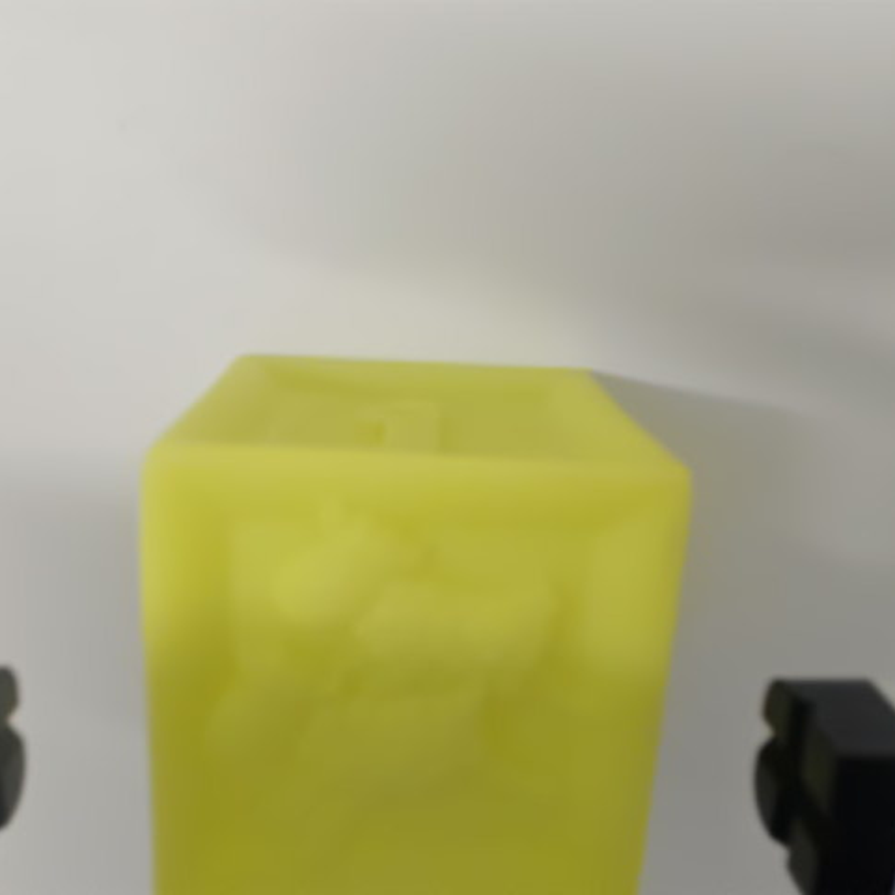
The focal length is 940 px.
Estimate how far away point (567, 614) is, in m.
0.096
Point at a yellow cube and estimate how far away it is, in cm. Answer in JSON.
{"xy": [411, 564], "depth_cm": 9.4}
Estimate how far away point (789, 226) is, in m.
0.133
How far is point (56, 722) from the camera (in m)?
0.155
